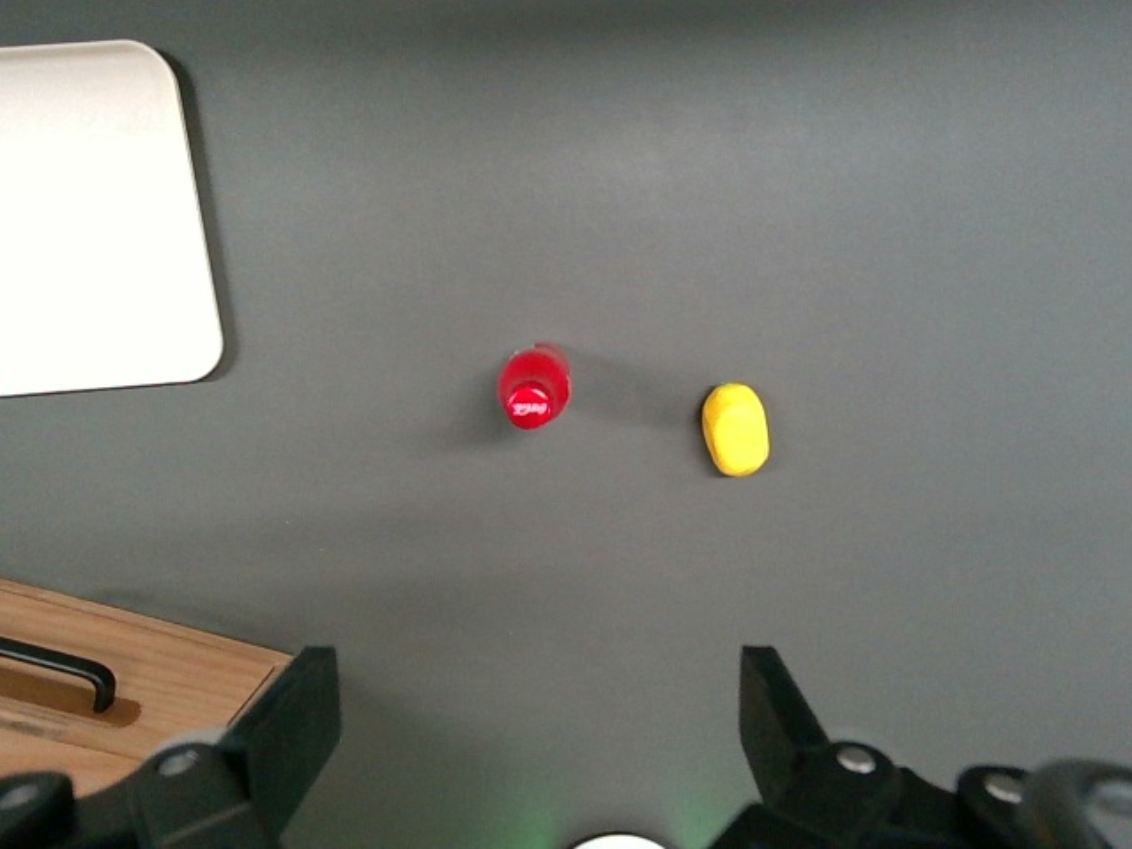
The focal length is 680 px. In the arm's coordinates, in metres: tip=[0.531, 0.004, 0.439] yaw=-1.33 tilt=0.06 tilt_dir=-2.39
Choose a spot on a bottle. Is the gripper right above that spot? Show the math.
Bottle: at (533, 388)
Spot straight below the gripper: (550, 394)
Error right in the picture ≈ -0.009 m
Error up in the picture ≈ 0.028 m
Picture right, in the arm's axes = (cos(yaw), sin(yaw)) = (cos(-1.33), sin(-1.33)) = (0.238, -0.971)
Picture up, in the arm's axes = (-sin(yaw), cos(yaw)) = (0.971, 0.238)
Move = error right × picture right + error up × picture up = -0.009 × (0.238, -0.971) + 0.028 × (0.971, 0.238) = (0.025, 0.015) m
New position = tip + move = (0.531, 0.004) + (0.025, 0.015) = (0.556, 0.019) m
Length of the move = √(0.025² + 0.015²) = 0.029 m
Lined up (within 0.02 m)? 0.029 ≥ 0.02, so no
